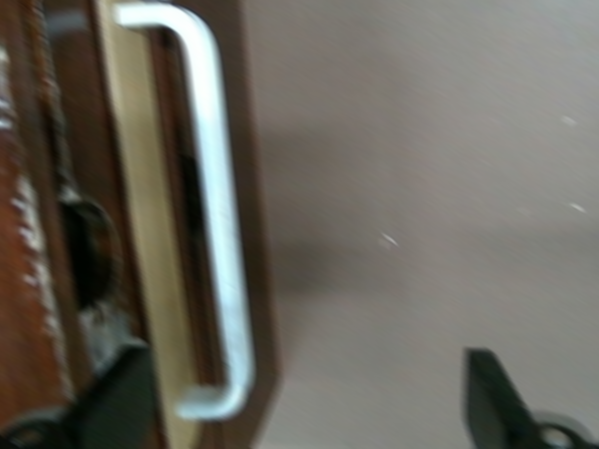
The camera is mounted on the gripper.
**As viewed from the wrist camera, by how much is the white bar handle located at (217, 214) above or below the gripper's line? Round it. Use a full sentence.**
On the wrist cam picture, the white bar handle located at (217, 214) is away from where the fingers aim, vertically, by 0.05 m up.

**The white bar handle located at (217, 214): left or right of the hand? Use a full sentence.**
In this image, the white bar handle located at (217, 214) sits on the gripper's left.

